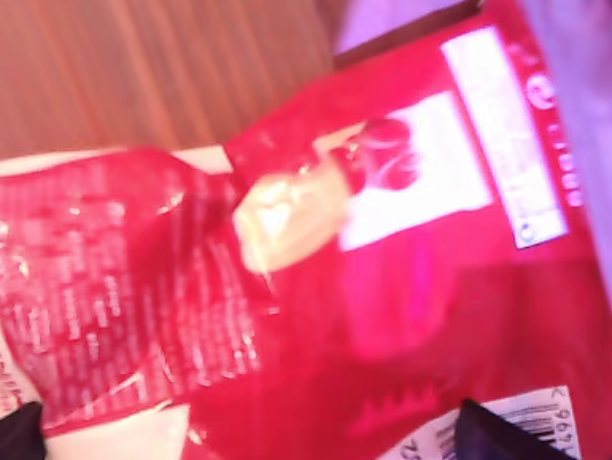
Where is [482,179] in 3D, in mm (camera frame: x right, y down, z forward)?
(30, -9, 127)

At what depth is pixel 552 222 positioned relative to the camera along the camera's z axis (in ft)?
0.425

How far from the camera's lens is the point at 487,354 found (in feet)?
0.420

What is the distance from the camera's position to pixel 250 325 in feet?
0.405

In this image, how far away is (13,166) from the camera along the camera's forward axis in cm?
13.2

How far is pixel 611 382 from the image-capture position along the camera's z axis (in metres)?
0.135

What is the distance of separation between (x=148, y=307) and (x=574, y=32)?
100 millimetres

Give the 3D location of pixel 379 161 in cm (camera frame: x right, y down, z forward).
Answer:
(1.2, -1.2, 12.5)

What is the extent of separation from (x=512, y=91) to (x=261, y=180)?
45mm

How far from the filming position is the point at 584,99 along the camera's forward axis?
15.3 cm

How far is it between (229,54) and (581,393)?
0.090 m

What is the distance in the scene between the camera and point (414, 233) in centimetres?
12.6

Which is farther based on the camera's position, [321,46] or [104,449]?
[321,46]

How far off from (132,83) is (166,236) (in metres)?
0.035

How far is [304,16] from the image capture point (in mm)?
142

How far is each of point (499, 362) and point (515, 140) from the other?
0.038m

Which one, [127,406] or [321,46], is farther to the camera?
[321,46]

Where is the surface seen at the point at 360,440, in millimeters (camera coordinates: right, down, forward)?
(10, 37, 126)

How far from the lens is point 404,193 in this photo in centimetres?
12.6

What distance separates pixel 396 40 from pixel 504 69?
2.5 centimetres
